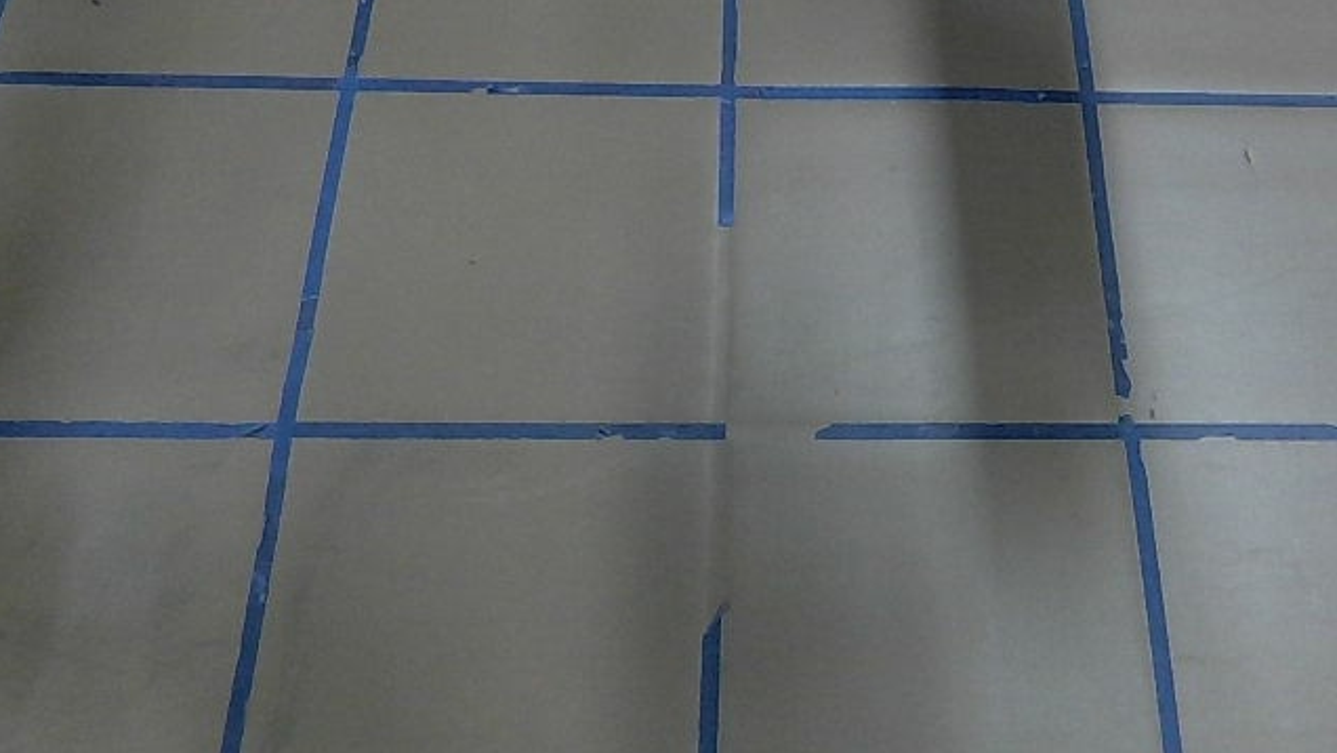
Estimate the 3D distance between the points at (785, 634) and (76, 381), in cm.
43.8
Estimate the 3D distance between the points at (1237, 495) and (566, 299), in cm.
41.4
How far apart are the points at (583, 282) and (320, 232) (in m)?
0.17
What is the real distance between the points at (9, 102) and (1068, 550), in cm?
72.3
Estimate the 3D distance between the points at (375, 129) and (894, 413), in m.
0.38
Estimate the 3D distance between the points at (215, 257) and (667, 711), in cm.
39.4
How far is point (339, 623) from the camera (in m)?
0.79
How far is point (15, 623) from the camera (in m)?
0.78
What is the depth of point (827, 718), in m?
0.78
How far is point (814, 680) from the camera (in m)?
0.79
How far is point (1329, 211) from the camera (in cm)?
94.8
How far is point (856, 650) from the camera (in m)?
0.80
